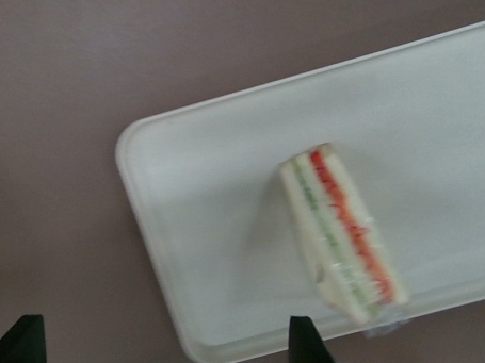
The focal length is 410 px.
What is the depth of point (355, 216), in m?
0.328
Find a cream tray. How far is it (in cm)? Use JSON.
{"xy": [209, 194], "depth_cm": 37.9}
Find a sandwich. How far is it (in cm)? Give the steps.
Position in the image: (346, 236)
Endpoints: (298, 155), (376, 321)
Apparent size = √((376 − 298)² + (321 − 155)²) = 183 px
Actual size ≈ 14.9 cm
Distance = focal length × actual size ÷ apparent size = 410 × 14.9 ÷ 183 = 33.4 cm
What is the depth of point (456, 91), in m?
0.355
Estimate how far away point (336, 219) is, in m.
0.332
